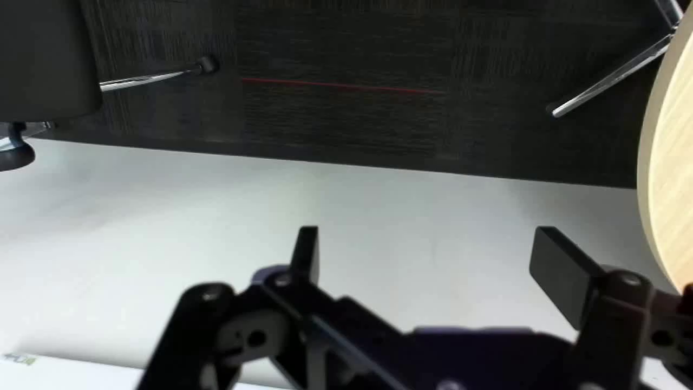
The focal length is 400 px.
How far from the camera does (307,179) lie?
109.5cm

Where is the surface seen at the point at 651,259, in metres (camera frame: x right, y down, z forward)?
(0.604, 0.125, 0.796)

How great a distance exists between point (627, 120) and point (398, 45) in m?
0.68

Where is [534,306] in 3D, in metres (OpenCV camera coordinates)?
(0.310, 0.184, 0.667)

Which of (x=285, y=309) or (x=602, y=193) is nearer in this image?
(x=285, y=309)

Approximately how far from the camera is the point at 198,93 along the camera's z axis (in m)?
1.24

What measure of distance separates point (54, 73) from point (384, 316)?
2.445ft

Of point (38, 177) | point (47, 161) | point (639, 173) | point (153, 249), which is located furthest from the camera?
point (47, 161)

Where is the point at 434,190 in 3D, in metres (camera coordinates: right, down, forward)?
(0.224, -0.015, 1.045)

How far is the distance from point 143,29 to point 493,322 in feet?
3.98

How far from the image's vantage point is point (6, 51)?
2.303ft

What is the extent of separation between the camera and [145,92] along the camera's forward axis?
125.7 cm

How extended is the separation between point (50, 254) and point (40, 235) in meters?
0.09

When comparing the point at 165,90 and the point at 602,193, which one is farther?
the point at 165,90

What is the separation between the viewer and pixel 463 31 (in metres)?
1.07

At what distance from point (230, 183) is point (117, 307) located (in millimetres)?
471

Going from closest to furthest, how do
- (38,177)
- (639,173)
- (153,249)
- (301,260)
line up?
(301,260), (639,173), (153,249), (38,177)

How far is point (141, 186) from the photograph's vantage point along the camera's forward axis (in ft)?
3.38

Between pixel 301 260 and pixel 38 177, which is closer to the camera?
pixel 301 260

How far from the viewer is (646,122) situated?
447 mm

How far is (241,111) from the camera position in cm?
124.5

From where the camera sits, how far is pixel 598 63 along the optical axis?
1072 mm

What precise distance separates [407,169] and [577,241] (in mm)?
547
